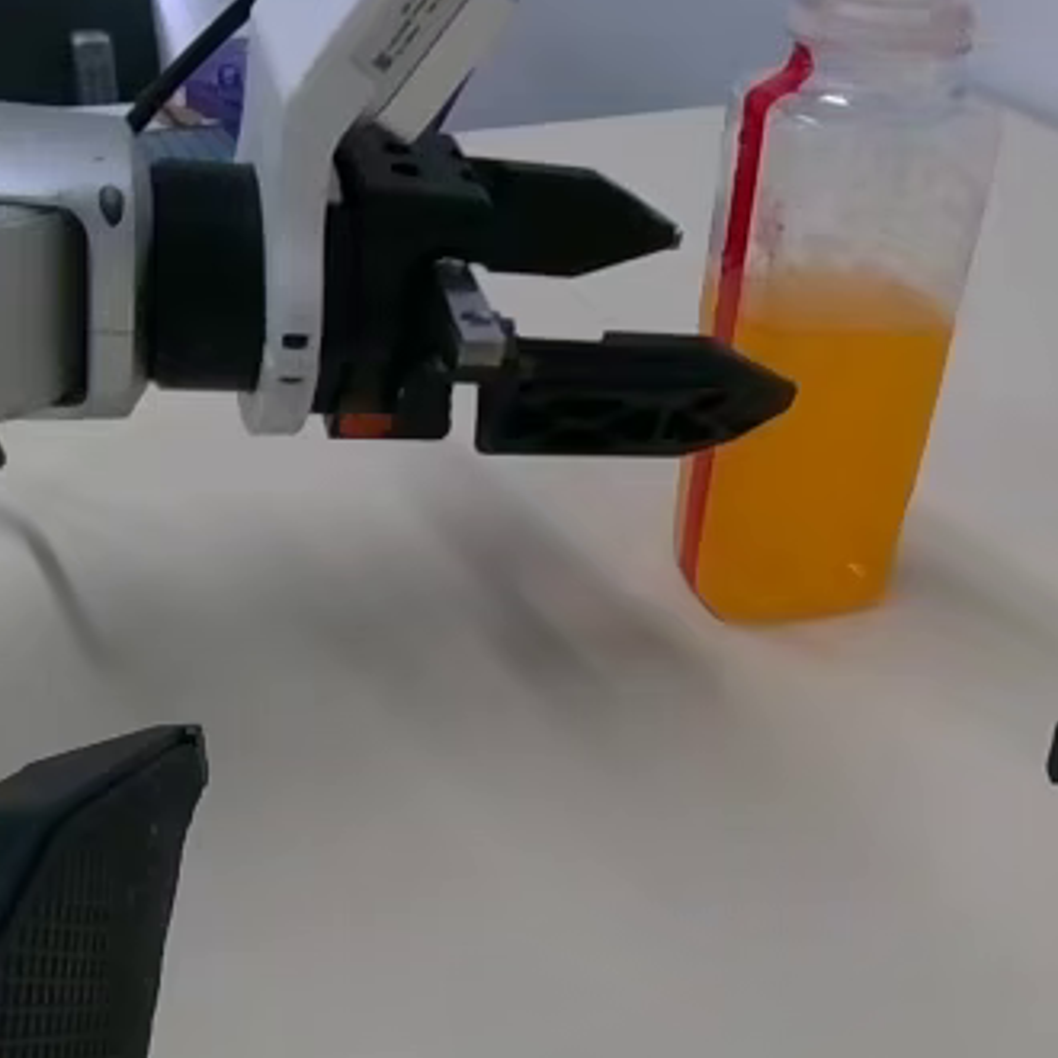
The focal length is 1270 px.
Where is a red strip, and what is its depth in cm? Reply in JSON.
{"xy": [787, 81], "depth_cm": 26.8}
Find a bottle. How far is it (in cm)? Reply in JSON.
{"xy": [864, 145], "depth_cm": 27.0}
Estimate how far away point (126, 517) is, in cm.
37.8
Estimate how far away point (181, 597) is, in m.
0.347
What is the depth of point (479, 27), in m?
0.248
